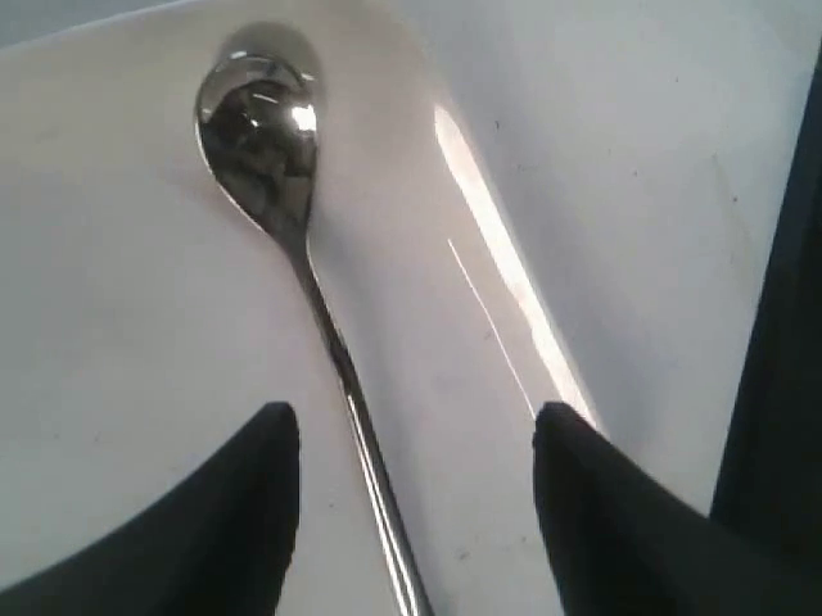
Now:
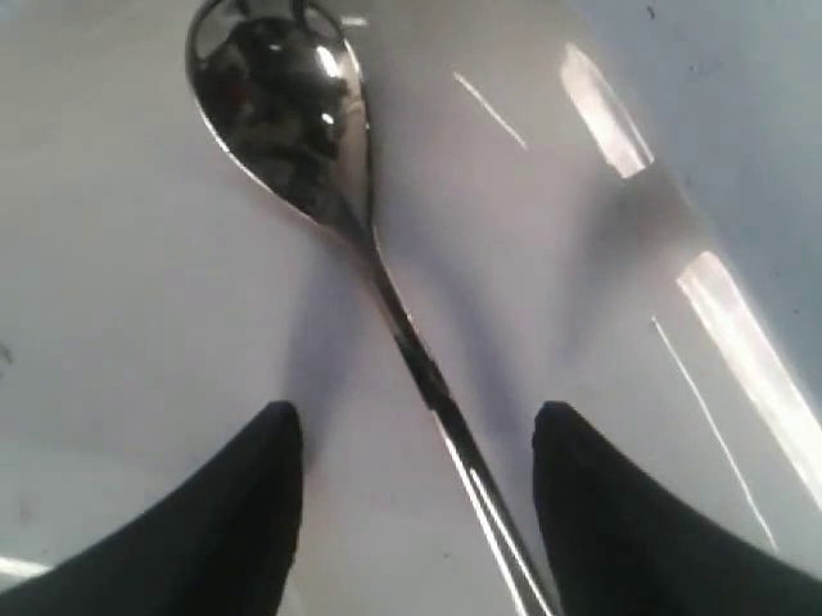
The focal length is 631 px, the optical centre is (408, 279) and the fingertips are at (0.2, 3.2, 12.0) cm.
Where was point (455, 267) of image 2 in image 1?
[363, 277]
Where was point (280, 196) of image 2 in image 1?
[243, 208]
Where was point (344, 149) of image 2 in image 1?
[301, 181]
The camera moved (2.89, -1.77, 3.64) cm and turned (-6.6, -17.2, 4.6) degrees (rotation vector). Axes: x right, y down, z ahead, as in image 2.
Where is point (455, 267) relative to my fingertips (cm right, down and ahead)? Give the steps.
Match in image 1: (363, 277)
Lens distortion: small
Without the rotation = (363, 277) rotated by (6.6, 17.2, -4.6) degrees = (552, 198)
Disparity in x = 552 − 455 = 97 px
Pixels from centre = 552 − 408 = 144 px
Depth = (focal length × move right − pixels from centre × move ahead) ÷ disparity = (631 × 2.89 − 144 × 3.64) ÷ 97 = (1823.59 − 524.16) ÷ 97 = 1299.43 ÷ 97 = 13.4 cm
Right of the camera = (x − centre x) × depth ÷ focal length = (455 − 408) × 13.4 ÷ 631 = 1.0 cm
Down from the camera = (y − centre y) × depth ÷ focal length = (267 − 279) × 13.4 ÷ 631 = -0.3 cm
From the fingertips = (right, down, depth) − fingertips = (1.0, -0.3, 13.4) − (0.2, 3.2, 12.0) = (0.8, -3.5, 1.4) cm
Between the fingers? no
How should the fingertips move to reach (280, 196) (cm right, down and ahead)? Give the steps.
Match in image 1: (243, 208)
Lens distortion: small
Without the rotation = (243, 208) rotated by (6.6, 17.2, -4.6) degrees = (427, 142)
Disparity in x = 427 − 280 = 147 px
Pixels from centre = 427 − 408 = 19 px
Depth = (focal length × move right − pixels from centre × move ahead) ÷ disparity = (631 × 2.89 − 19 × 3.64) ÷ 147 = (1823.59 − 69.16) ÷ 147 = 1754.43 ÷ 147 = 11.9 cm
Right of the camera = (x − centre x) × depth ÷ focal length = (280 − 408) × 11.9 ÷ 631 = -2.4 cm
Down from the camera = (y − centre y) × depth ÷ focal length = (196 − 279) × 11.9 ÷ 631 = -1.6 cm
From the fingertips = (right, down, depth) − fingertips = (-2.4, -1.6, 11.9) − (0.2, 3.2, 12.0) = (-2.6, -4.8, -0.1) cm
Between the fingers? no
